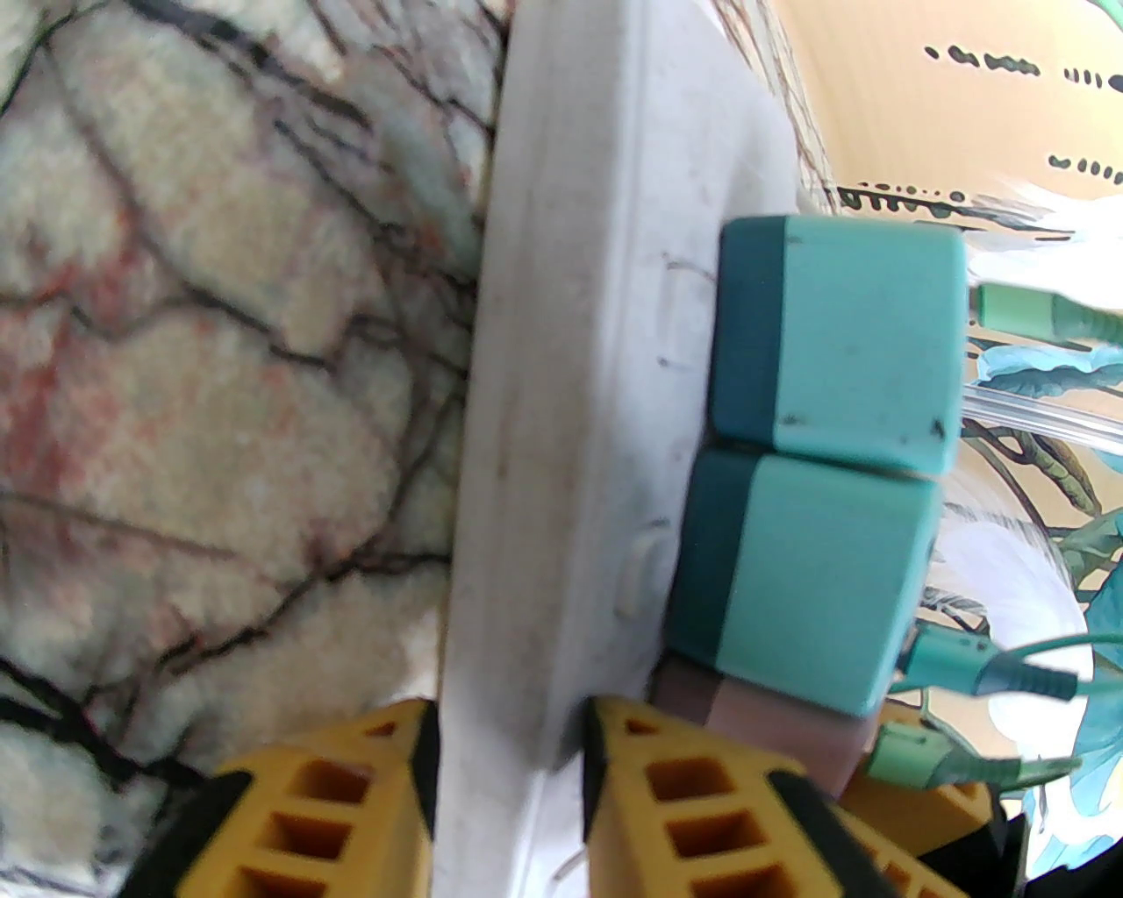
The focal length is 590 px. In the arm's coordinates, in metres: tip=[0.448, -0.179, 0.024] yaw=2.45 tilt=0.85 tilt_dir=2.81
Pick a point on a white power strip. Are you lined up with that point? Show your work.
White power strip: at (641, 135)
Spot straight below the gripper: (481, 702)
Error right in the image ≈ 0.013 m
Error up in the image ≈ 0.090 m
Image right, in the arm's axes = (cos(yaw), sin(yaw)) = (cos(2.45), sin(2.45)) = (-0.770, 0.638)
Image up, in the arm's axes = (-sin(yaw), cos(yaw)) = (-0.638, -0.770)
Move = error right · image right + error up · image up = 0.013 · (-0.770, 0.638) + 0.090 · (-0.638, -0.770) = (-0.067, -0.061) m
New position = tip + move = (0.448, -0.179) + (-0.067, -0.061) = (0.381, -0.240) m
Length of the move = √((-0.067)² + (-0.061)²) = 0.091 m
Lined up (within 0.02 m)? 0.091 ≥ 0.02, so no
